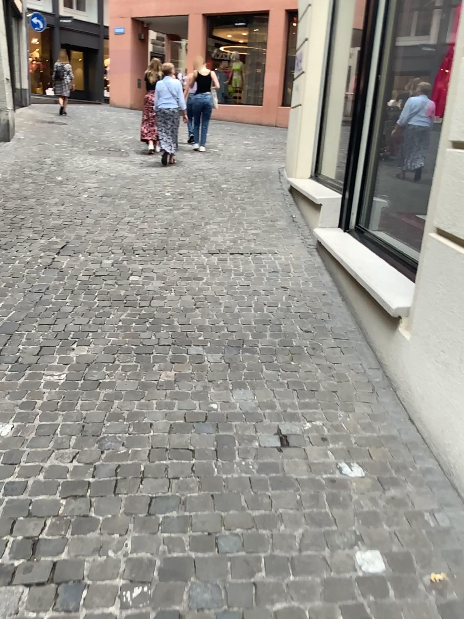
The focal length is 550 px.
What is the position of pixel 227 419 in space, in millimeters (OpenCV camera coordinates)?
(-19, 511, 2566)

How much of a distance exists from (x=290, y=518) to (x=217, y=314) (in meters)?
1.93

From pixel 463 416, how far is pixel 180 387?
135cm

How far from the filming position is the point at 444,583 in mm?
1690

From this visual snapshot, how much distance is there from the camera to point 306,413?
264 centimetres

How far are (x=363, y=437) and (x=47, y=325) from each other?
2081 millimetres

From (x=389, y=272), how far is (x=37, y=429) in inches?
89.3

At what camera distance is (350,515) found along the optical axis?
6.46 ft

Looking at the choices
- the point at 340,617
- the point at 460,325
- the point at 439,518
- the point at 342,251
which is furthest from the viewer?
the point at 342,251

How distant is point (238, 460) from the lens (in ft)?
7.42

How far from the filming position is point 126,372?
295 centimetres

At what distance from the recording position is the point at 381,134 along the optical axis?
4652 mm

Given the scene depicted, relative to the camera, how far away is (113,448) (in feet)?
7.57

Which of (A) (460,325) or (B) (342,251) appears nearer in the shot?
(A) (460,325)

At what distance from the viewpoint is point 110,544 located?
1788 millimetres

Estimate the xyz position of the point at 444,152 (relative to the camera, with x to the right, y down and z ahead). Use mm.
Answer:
(900, -664, 2323)

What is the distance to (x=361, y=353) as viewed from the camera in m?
3.30

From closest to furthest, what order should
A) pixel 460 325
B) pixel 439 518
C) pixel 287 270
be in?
pixel 439 518 < pixel 460 325 < pixel 287 270

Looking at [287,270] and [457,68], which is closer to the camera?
[457,68]

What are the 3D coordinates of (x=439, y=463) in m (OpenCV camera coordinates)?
(0.86, 0.64, 2.27)

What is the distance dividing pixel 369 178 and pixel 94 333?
108 inches

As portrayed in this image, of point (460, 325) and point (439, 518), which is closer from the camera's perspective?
point (439, 518)

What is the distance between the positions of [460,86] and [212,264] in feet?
8.75
